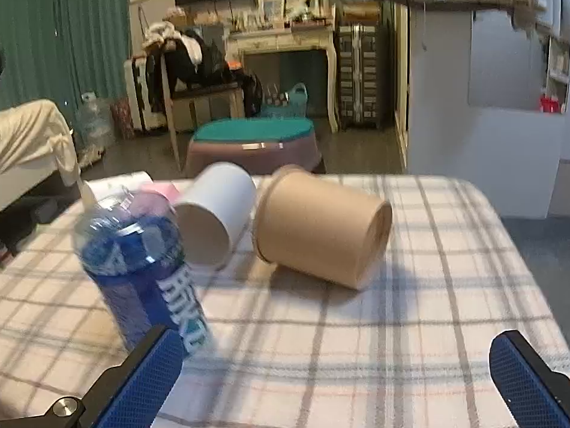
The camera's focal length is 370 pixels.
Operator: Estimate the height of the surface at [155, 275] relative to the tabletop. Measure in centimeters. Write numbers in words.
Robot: eight centimetres
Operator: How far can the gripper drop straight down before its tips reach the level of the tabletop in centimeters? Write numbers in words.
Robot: ten centimetres
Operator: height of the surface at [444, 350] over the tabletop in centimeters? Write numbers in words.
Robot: zero centimetres
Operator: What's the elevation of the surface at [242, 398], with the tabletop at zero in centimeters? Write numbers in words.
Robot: zero centimetres
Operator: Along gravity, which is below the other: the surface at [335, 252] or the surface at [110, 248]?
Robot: the surface at [335, 252]
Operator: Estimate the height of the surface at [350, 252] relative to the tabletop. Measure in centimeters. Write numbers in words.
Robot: five centimetres
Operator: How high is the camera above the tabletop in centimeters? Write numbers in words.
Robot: twenty centimetres
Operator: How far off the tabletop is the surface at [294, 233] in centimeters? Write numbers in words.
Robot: five centimetres
